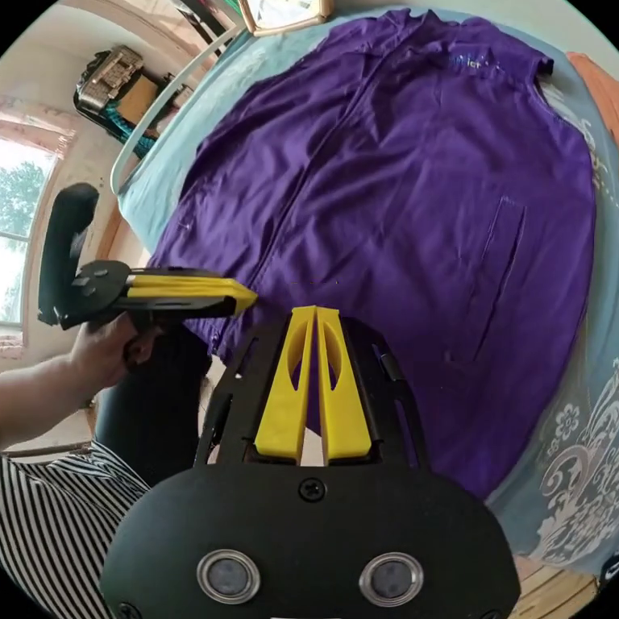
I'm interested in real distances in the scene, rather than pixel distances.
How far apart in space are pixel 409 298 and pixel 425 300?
0.053 feet

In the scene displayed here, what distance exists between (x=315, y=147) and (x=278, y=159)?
6.4cm

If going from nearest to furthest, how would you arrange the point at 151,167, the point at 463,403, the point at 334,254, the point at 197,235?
the point at 463,403 < the point at 334,254 < the point at 197,235 < the point at 151,167

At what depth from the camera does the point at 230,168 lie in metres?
0.353

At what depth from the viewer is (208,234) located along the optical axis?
337mm

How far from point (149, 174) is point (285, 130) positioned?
0.567m

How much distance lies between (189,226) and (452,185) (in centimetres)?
40.6

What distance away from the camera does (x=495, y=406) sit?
15.8 centimetres

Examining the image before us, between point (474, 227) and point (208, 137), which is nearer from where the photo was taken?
point (474, 227)

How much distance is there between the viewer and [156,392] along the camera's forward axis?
327 millimetres

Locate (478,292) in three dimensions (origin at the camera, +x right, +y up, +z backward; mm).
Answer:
(163, 18, -183)

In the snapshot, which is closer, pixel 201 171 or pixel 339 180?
pixel 339 180

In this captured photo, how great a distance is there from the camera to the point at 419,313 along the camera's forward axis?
204 millimetres

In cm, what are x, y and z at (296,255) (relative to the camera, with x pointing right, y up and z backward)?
(-1.6, 6.3, -26.2)

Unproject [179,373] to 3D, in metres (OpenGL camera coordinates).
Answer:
(-0.235, -0.113, -0.358)

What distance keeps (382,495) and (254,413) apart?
0.148 ft

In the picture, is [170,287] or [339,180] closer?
[170,287]

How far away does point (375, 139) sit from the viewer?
244mm

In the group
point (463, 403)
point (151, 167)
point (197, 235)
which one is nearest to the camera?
point (463, 403)

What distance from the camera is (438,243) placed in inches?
8.04

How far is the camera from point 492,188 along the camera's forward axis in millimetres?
176

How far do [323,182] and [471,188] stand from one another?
17.7 centimetres

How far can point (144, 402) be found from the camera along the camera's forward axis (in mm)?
310
